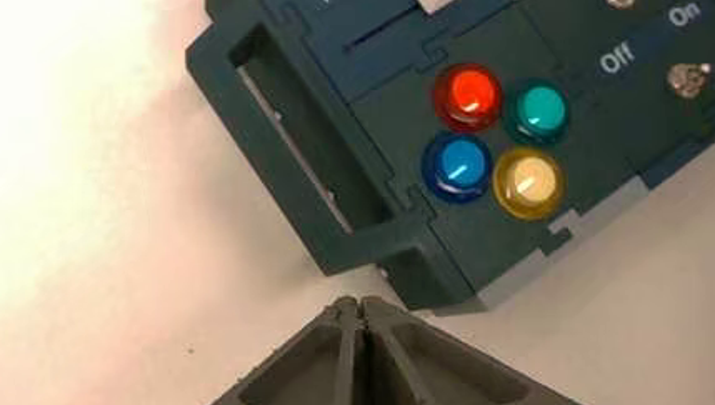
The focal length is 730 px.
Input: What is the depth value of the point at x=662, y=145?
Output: about 35.0 centimeters
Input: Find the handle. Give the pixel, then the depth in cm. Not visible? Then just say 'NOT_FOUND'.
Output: x=274, y=139, 31.0 centimeters
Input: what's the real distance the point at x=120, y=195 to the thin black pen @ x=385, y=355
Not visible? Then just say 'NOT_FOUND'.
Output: NOT_FOUND
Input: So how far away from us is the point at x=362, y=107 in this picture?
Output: about 32.2 centimeters
